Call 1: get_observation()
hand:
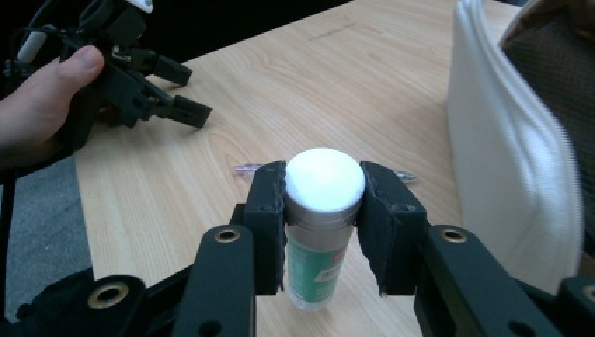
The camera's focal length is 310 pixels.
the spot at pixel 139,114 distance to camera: 10 inches
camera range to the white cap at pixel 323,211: 3 inches
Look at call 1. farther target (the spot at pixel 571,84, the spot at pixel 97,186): the spot at pixel 97,186
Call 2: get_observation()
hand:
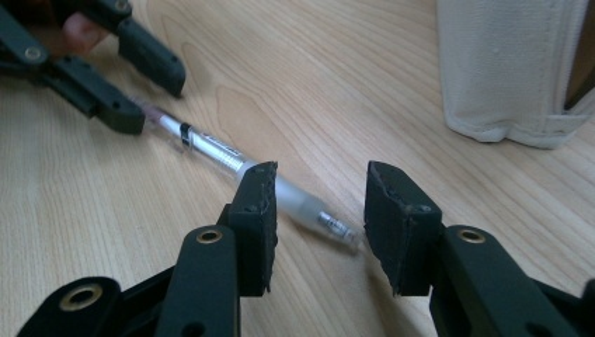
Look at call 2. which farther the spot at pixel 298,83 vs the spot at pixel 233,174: the spot at pixel 298,83
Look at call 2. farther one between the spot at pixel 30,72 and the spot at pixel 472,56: the spot at pixel 30,72
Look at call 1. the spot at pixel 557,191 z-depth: 4 inches
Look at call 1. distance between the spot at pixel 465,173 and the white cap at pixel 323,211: 6 inches
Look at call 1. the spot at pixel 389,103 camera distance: 12 inches
